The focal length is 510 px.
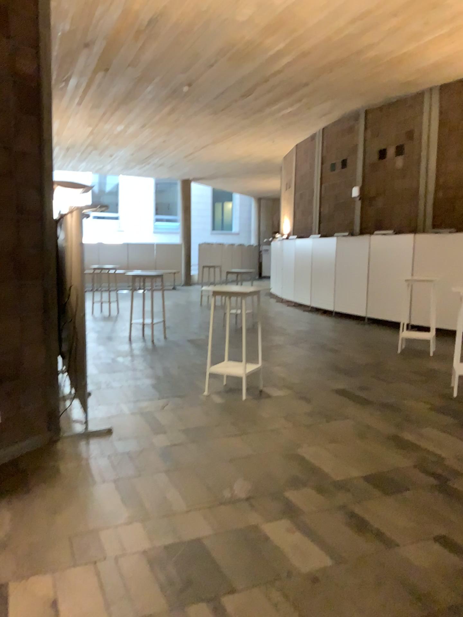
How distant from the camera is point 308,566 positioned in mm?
2551

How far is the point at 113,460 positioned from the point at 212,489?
0.87m

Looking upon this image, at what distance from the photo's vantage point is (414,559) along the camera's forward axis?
2.62m

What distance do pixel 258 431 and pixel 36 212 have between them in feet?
8.42

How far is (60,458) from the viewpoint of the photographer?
3.84 m

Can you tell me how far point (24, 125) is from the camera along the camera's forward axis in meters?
3.85

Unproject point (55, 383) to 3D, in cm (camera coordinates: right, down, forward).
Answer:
(-148, 69, 434)

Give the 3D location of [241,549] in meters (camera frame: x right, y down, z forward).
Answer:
(0.06, 1.30, 2.68)

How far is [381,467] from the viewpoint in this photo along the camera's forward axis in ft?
12.2

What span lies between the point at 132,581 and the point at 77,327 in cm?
252

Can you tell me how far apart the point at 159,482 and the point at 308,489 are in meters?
1.00

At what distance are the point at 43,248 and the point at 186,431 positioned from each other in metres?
1.93

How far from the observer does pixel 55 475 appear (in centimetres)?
355

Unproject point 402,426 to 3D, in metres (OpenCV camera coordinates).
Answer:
(1.54, 1.11, 4.57)

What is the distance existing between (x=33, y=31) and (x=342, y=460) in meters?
3.95

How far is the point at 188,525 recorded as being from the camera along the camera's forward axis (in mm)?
2916

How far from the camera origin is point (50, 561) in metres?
2.57

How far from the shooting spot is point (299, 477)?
355 centimetres
